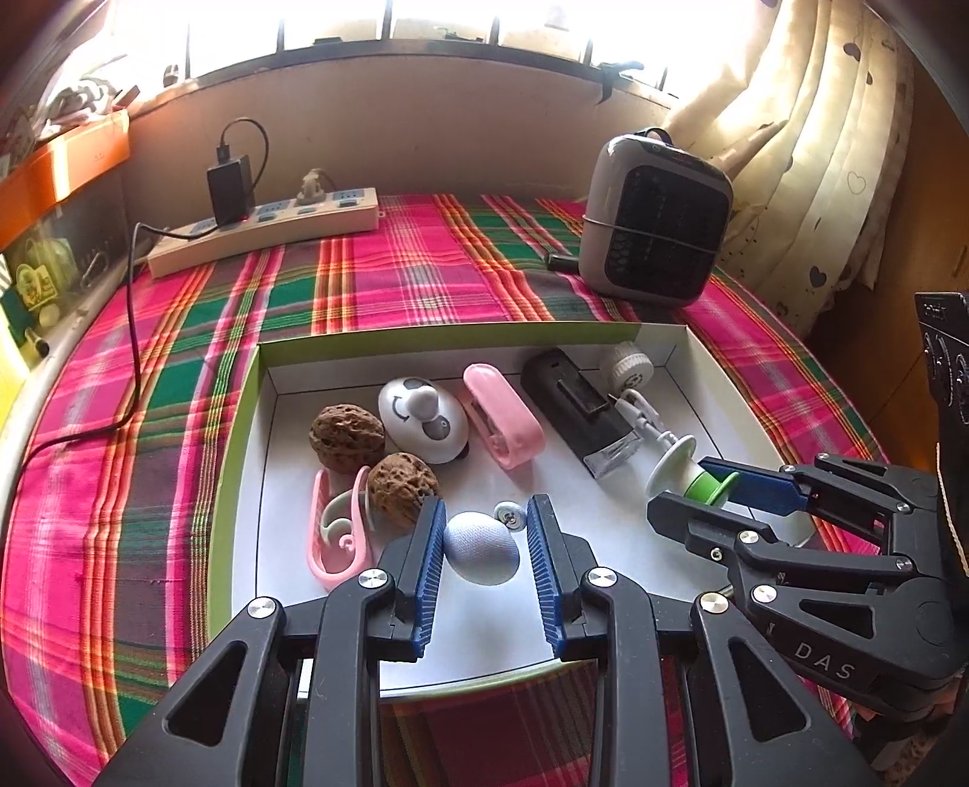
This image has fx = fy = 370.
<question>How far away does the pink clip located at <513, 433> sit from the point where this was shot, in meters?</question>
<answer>0.151 m</answer>
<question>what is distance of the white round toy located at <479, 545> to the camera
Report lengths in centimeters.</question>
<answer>10.2 cm</answer>
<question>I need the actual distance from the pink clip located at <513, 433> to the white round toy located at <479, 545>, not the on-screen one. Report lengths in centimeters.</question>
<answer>5.8 cm</answer>
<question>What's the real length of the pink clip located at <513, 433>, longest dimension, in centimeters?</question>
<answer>4.8 cm</answer>
